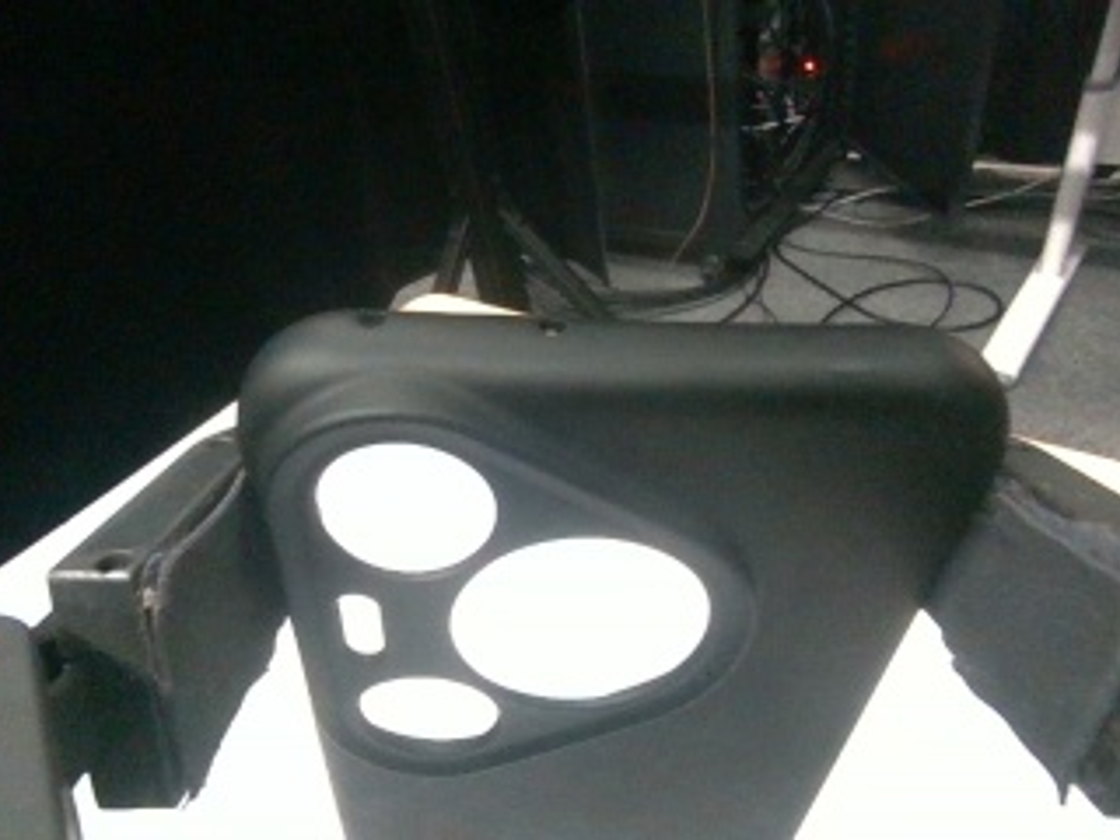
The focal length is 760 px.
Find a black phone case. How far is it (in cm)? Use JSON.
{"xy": [607, 614], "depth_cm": 8.2}
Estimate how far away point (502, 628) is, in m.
0.084
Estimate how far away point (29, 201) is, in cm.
94.3
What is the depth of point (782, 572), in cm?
8.1
